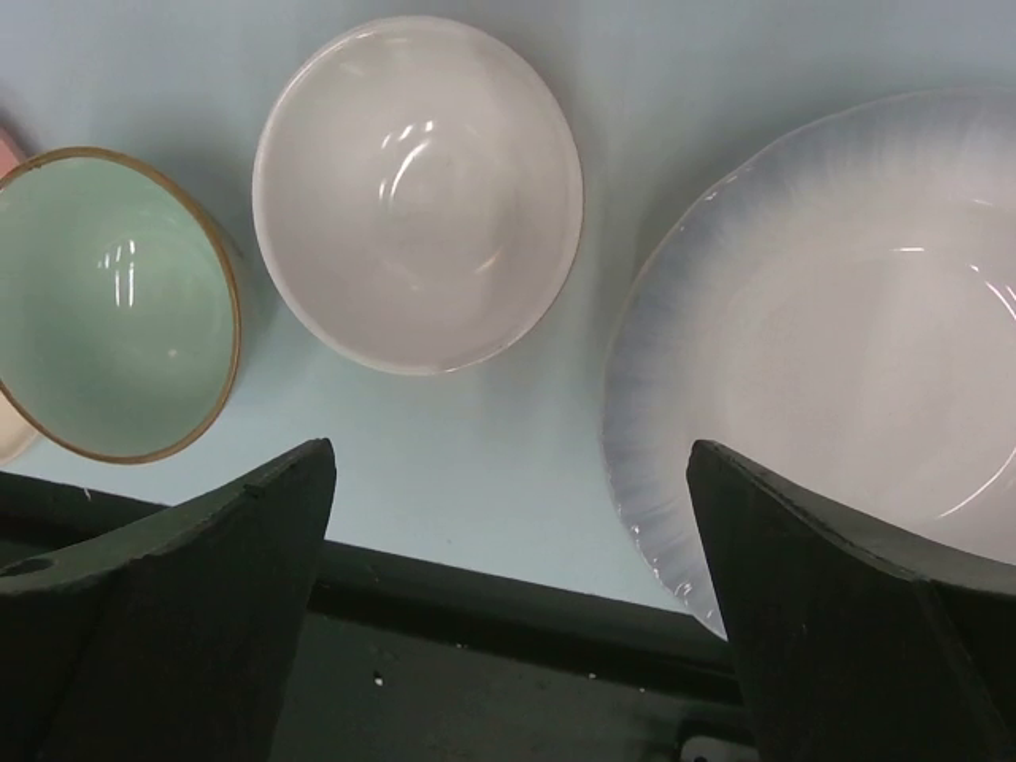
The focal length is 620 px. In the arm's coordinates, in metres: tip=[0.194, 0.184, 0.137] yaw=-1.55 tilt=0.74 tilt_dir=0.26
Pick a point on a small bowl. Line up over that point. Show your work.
Small bowl: pixel (418, 191)
Where the gripper would land: (574, 377)
Gap right in the picture ≈ -0.065 m
Gap up in the picture ≈ 0.078 m
Picture right, in the arm's axes = (cos(yaw), sin(yaw)) = (cos(-1.55), sin(-1.55)) = (0.021, -1.000)
Picture up, in the arm's axes = (-sin(yaw), cos(yaw)) = (1.000, 0.021)
Move = gap right × picture right + gap up × picture up = -0.065 × (0.021, -1.000) + 0.078 × (1.000, 0.021) = (0.077, 0.067) m
Target = tip + move = (0.194, 0.184) + (0.077, 0.067) = (0.271, 0.251) m
Length of the move = √(0.077² + 0.067²) = 0.102 m
Lined up before moving (within 0.02 m)? 0.102 ≥ 0.02, so no
